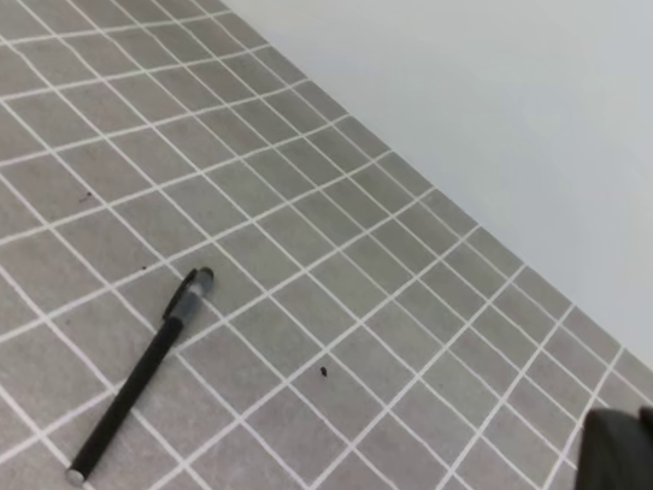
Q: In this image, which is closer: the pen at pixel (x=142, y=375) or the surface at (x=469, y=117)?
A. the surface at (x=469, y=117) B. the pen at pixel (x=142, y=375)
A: B. the pen at pixel (x=142, y=375)
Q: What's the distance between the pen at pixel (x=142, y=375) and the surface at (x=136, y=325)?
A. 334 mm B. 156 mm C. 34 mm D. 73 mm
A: C. 34 mm
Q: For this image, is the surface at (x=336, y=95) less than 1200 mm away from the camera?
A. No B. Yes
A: B. Yes
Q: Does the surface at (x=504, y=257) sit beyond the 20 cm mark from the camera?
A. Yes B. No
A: A. Yes
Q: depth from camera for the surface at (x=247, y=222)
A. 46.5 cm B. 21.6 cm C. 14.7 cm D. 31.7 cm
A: A. 46.5 cm
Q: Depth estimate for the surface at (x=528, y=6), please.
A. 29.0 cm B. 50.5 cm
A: B. 50.5 cm
